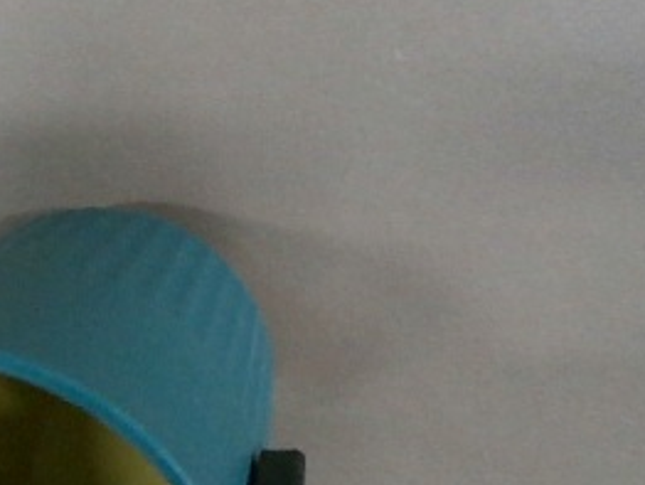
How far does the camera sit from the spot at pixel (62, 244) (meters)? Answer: Maybe 0.183m.
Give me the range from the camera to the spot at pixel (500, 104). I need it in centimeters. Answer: Estimated at 21.1cm.
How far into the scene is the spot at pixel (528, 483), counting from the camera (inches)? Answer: Somewhere near 9.1in.
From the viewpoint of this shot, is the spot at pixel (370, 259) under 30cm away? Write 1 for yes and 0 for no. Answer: 1
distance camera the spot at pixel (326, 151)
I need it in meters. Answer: Around 0.214m.
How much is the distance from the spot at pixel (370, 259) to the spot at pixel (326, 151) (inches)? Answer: Just about 1.1in.
